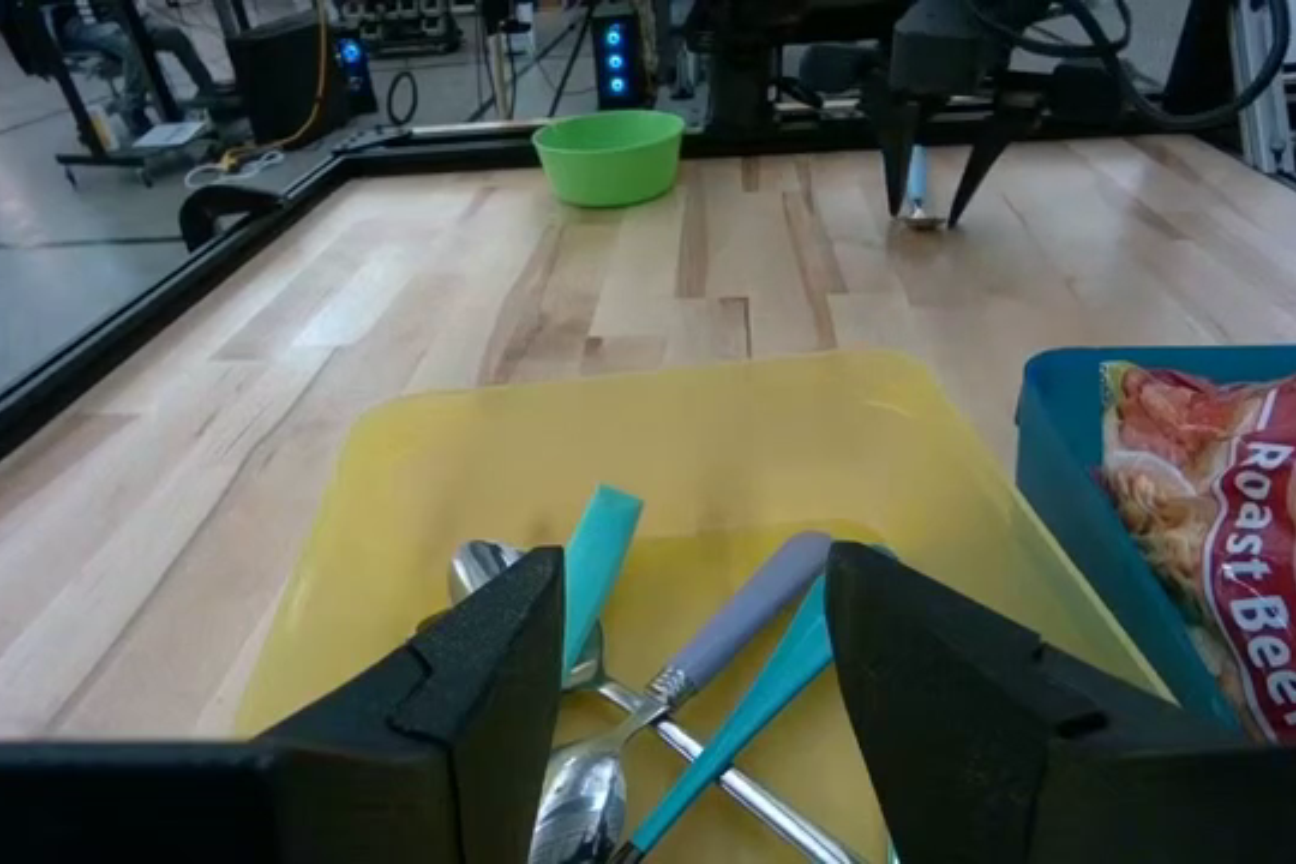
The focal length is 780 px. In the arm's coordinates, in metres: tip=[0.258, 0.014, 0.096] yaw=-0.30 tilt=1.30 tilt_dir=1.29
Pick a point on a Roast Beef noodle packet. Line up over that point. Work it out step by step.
Roast Beef noodle packet: pixel (1246, 464)
Where the gripper would land: below the picture
Offset right in the picture ≈ 0.130 m
Offset up in the picture ≈ 0.063 m
Picture right, in the arm's axes = (cos(yaw), sin(yaw)) = (cos(-0.30), sin(-0.30)) = (0.955, -0.296)
Picture up, in the arm's axes = (-sin(yaw), cos(yaw)) = (0.296, 0.955)
Move = offset right · picture right + offset up · picture up = 0.130 · (0.955, -0.296) + 0.063 · (0.296, 0.955) = (0.143, 0.022) m
Target = tip + move = (0.258, 0.014) + (0.143, 0.022) = (0.401, 0.036) m
Distance to move = √(0.143² + 0.022²) = 0.145 m
Lined up to begin with (within 0.02 m)? 0.145 ≥ 0.02, so no
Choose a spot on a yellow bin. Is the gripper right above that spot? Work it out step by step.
Yellow bin: pixel (771, 447)
Where the gripper would land: below the picture
Offset right in the picture ≈ 0.033 m
Offset up in the picture ≈ 0.138 m
Picture right, in the arm's axes = (cos(yaw), sin(yaw)) = (cos(-0.30), sin(-0.30)) = (0.955, -0.296)
Picture up, in the arm's axes = (-sin(yaw), cos(yaw)) = (0.296, 0.955)
Move = offset right · picture right + offset up · picture up = 0.033 · (0.955, -0.296) + 0.138 · (0.296, 0.955) = (0.072, 0.122) m
Target = tip + move = (0.258, 0.014) + (0.072, 0.122) = (0.330, 0.136) m
Distance to move = √(0.072² + 0.122²) = 0.142 m
Lined up (within 0.02 m)? 0.142 ≥ 0.02, so no
